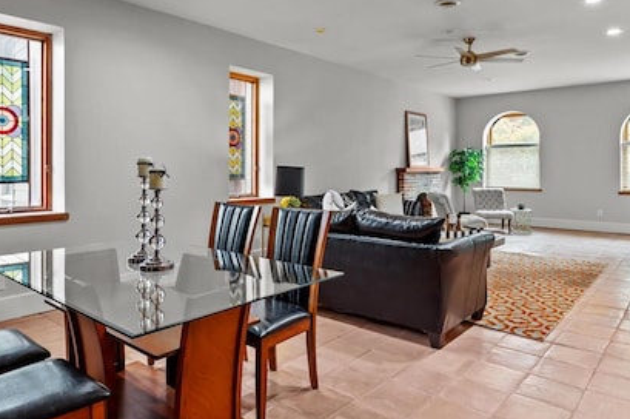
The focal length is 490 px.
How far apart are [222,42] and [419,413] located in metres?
4.15

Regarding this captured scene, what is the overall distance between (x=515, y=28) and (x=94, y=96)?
4.21m

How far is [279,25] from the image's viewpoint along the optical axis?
4.97 meters

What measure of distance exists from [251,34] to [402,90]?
363cm

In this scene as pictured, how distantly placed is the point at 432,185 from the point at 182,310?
26.0 ft

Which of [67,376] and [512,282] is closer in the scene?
[67,376]

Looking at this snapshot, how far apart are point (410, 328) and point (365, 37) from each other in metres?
3.39

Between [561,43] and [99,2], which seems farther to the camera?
[561,43]

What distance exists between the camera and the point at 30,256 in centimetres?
268

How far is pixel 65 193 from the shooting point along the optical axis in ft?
13.1

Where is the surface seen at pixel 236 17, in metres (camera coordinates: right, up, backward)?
(-0.78, 1.91, -4.68)

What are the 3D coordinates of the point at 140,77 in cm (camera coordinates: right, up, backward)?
(-161, 122, -440)

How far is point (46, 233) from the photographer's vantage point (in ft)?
12.8

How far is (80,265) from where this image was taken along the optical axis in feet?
8.06

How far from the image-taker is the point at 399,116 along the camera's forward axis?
320 inches

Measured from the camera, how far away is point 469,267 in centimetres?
352

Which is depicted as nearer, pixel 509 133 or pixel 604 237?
pixel 604 237

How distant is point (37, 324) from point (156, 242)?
190 cm

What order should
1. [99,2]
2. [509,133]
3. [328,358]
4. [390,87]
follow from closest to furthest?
[328,358], [99,2], [390,87], [509,133]

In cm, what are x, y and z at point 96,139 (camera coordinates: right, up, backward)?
(-188, 61, -414)

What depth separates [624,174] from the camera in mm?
8319

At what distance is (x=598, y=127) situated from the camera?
841 centimetres

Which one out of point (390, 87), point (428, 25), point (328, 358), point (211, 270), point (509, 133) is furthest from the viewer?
point (509, 133)
